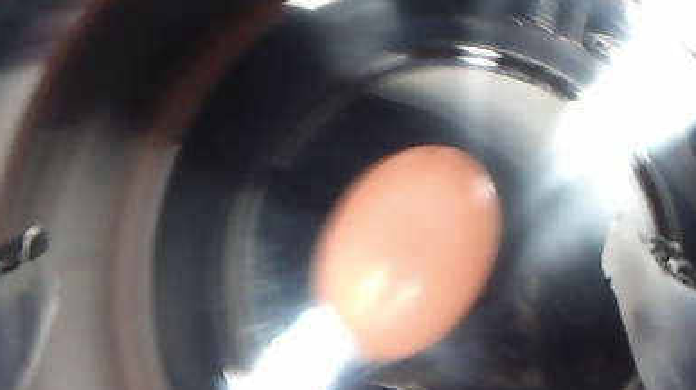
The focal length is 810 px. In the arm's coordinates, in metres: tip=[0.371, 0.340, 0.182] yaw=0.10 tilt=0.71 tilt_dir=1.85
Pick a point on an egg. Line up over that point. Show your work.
Egg: pixel (407, 243)
Where the gripper would land: (380, 294)
Gap right in the image ≈ 0.007 m
Gap up in the image ≈ 0.012 m
Image right, in the arm's axes = (cos(yaw), sin(yaw)) = (cos(0.10), sin(0.10)) = (0.995, 0.100)
Image up, in the arm's axes = (-sin(yaw), cos(yaw)) = (-0.100, 0.995)
Move = gap right × image right + gap up × image up = 0.007 × (0.995, 0.100) + 0.012 × (-0.100, 0.995) = (0.006, 0.013) m
New position = tip + move = (0.371, 0.340) + (0.006, 0.013) = (0.377, 0.353) m
Length of the move = √(0.006² + 0.013²) = 0.014 m
Lined up already (within 0.02 m)? 0.014 < 0.02, so yes
